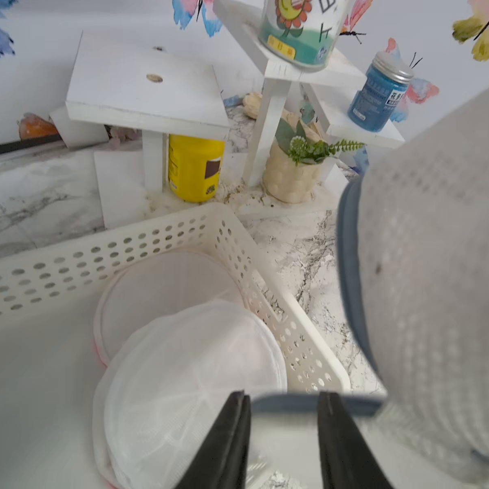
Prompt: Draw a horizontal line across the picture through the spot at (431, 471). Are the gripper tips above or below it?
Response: above

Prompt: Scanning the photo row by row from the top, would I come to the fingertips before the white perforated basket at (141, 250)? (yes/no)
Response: no

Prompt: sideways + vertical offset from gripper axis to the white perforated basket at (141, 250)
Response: 15.7 cm left and 5.1 cm down

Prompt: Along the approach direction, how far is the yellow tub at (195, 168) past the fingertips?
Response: ~30.9 cm

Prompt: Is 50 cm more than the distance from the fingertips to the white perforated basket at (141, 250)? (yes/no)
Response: yes

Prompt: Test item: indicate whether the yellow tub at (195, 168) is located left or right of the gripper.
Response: left

